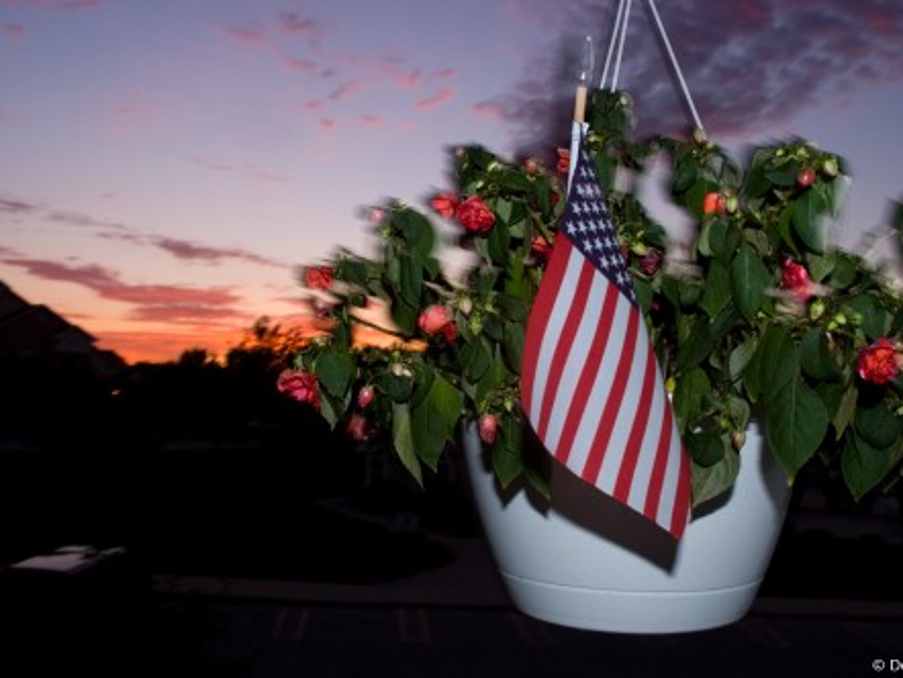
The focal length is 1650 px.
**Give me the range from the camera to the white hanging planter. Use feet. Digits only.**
4.3

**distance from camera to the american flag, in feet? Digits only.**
3.9

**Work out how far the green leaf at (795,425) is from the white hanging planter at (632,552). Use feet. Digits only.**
0.6

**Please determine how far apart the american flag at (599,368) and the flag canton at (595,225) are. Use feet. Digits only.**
0.4

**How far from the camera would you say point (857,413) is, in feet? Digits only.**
4.1

